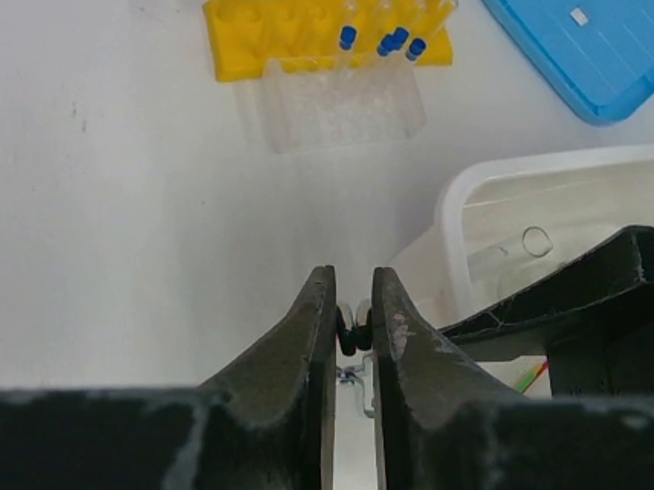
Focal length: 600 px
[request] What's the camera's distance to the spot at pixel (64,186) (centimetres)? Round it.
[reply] 47 cm.
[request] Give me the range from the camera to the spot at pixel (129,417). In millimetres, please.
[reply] 35 mm.
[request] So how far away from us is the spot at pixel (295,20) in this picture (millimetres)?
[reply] 537 mm.
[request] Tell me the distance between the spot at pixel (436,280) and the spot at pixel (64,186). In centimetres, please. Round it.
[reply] 30 cm.
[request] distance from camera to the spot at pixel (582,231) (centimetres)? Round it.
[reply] 55 cm.
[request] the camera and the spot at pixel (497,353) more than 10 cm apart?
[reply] Yes.
